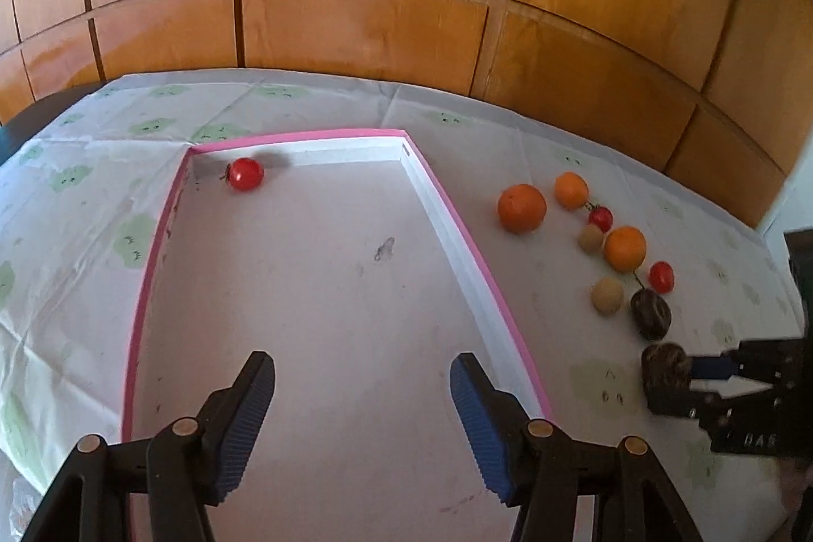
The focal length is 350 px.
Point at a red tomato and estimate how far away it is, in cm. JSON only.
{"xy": [245, 174], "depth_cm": 24.6}
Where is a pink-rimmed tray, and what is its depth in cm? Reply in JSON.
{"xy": [478, 261], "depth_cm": 18.9}
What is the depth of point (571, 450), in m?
0.061
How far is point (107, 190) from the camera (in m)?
0.259
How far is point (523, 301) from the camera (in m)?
0.214
